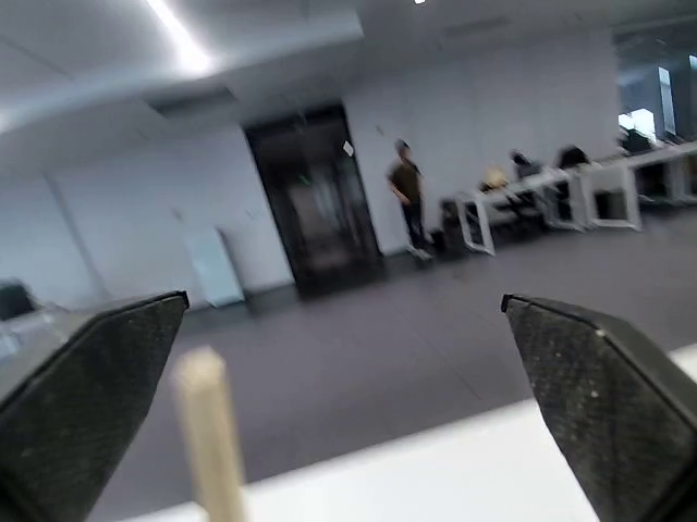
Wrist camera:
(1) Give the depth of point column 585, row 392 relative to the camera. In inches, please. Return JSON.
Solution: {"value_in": 2.6}
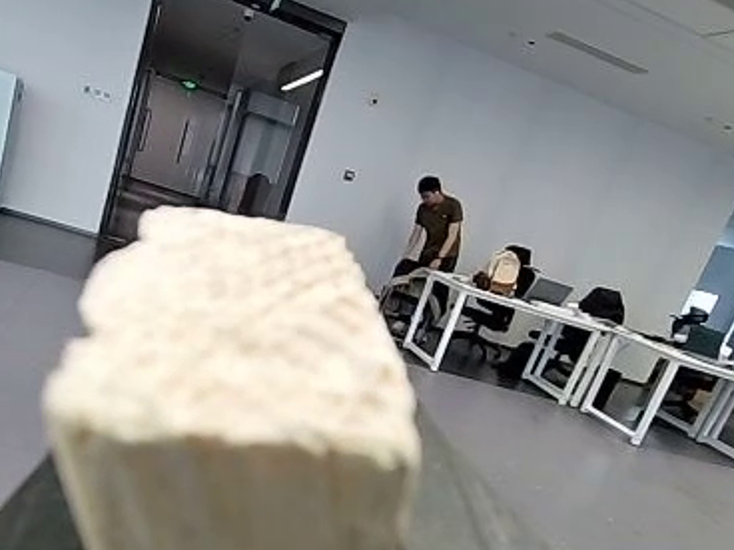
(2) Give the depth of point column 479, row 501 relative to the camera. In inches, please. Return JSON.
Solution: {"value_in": 2.6}
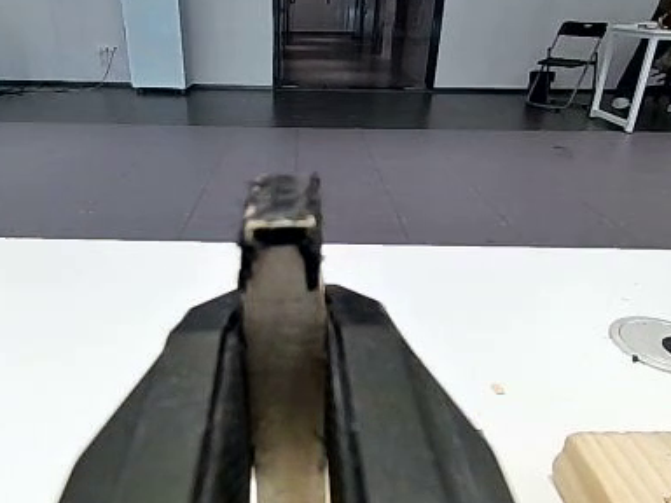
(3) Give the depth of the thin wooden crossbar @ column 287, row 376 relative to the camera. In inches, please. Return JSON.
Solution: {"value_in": 3.1}
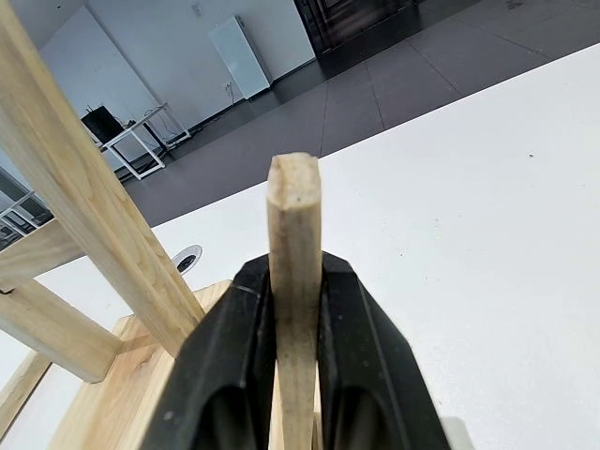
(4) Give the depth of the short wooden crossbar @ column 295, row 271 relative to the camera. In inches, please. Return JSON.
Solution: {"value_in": 2.7}
